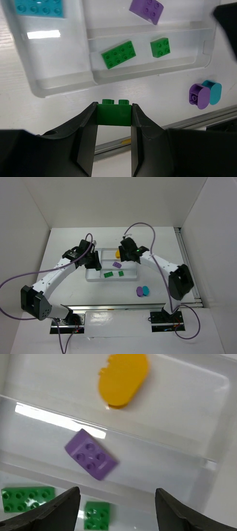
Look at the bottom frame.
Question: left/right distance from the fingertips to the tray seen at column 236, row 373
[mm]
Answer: right 136

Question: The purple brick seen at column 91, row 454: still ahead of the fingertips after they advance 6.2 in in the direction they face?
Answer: no

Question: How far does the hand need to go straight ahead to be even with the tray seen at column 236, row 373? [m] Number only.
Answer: 0.146

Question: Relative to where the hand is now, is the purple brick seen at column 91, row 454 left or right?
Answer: left

